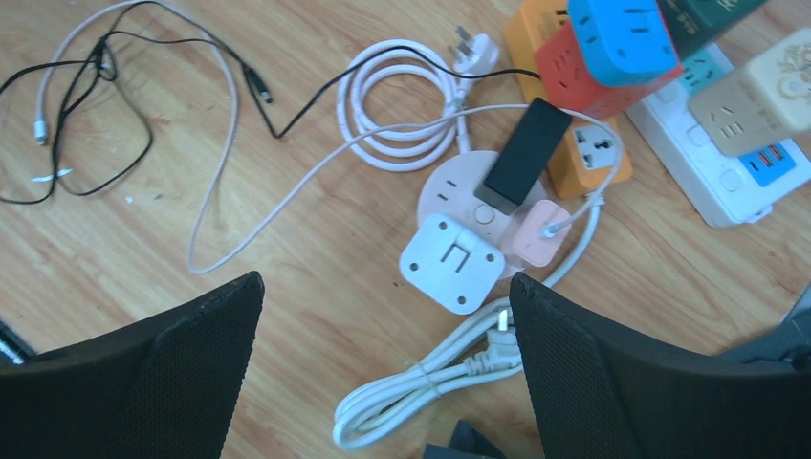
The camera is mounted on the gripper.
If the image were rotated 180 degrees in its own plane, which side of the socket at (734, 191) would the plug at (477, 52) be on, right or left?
right
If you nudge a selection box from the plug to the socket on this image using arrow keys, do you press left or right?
right
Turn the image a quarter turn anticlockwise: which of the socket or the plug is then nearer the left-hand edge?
the plug
